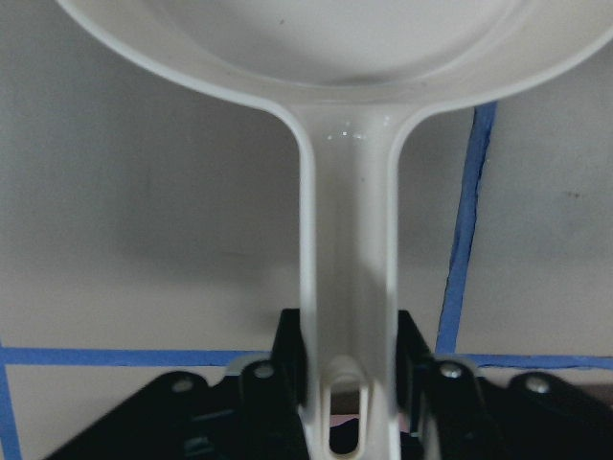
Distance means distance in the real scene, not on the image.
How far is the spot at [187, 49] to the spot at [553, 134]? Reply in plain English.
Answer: Close to 17.3 cm.
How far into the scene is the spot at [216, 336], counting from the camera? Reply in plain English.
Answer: 22.6 cm.
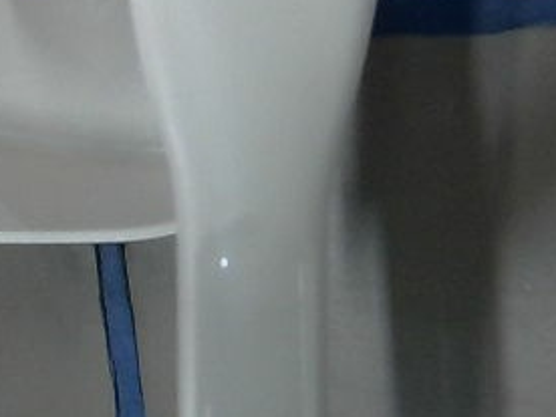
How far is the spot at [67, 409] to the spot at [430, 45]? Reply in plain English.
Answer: Close to 13.9 cm.
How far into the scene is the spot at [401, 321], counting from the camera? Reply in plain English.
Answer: 21.8 cm.
